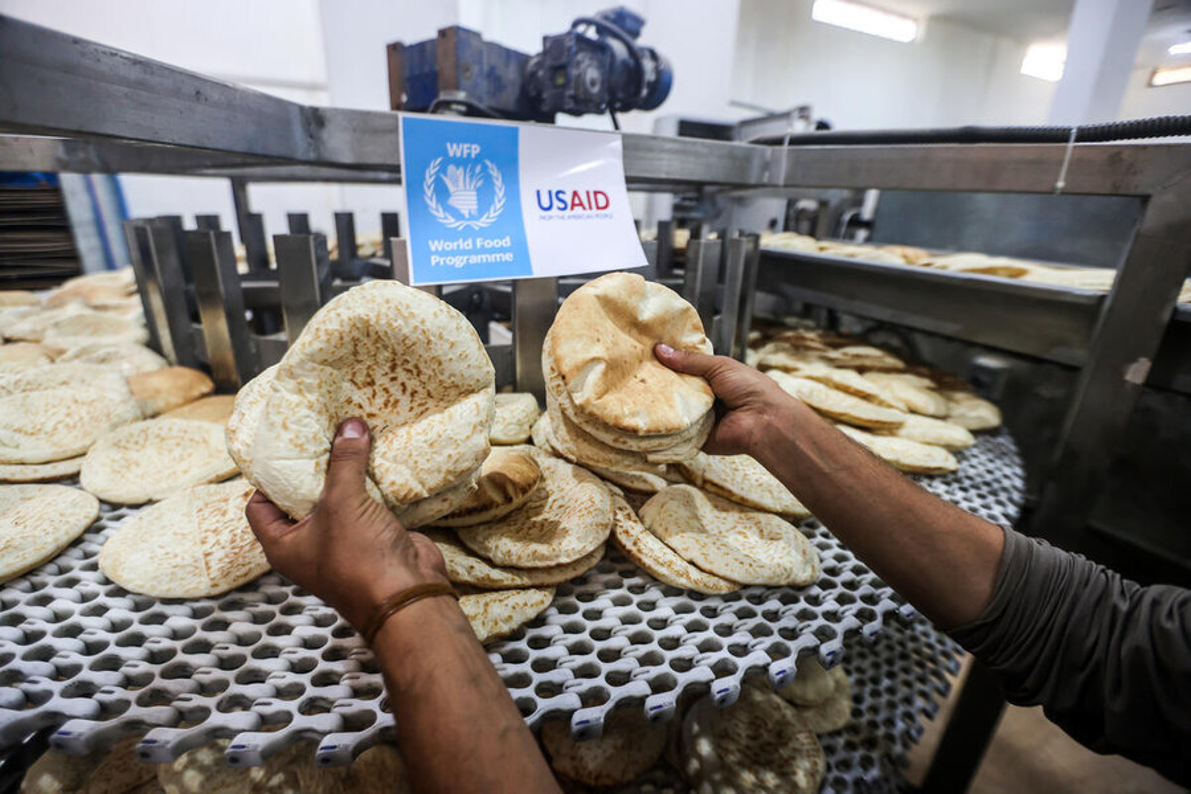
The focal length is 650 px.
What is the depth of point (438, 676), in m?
0.505
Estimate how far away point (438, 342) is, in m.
0.628
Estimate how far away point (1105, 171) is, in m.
0.868
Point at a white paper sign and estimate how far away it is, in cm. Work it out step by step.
Location: (512, 201)
Endpoints: (404, 185), (631, 215)
Apparent span = √((631 - 404)² + (215 - 185)²) = 229 px
Actual span ≈ 28.0 cm
Depth = focal length · actual span / apparent span = 650 · 28.0 / 229 = 79.5 cm
